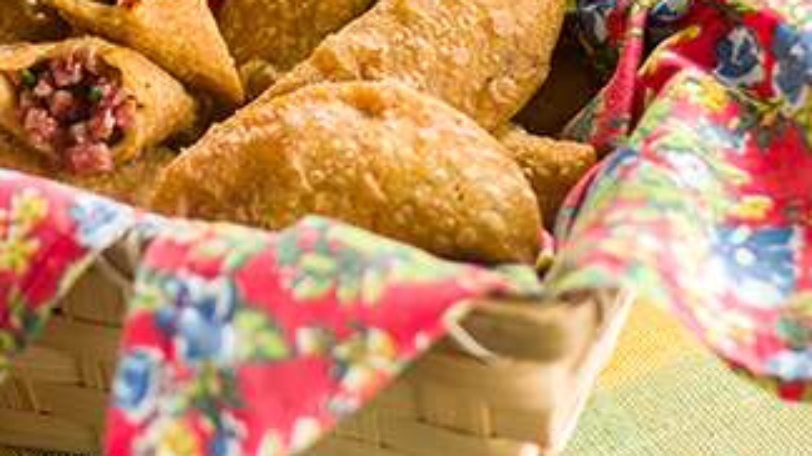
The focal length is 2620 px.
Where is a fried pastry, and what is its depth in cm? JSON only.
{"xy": [359, 171], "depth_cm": 66.5}
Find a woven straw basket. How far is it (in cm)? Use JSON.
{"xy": [394, 442], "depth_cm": 65.8}
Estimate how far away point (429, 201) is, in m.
0.662
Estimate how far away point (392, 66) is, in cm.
72.2
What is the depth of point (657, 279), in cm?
60.8
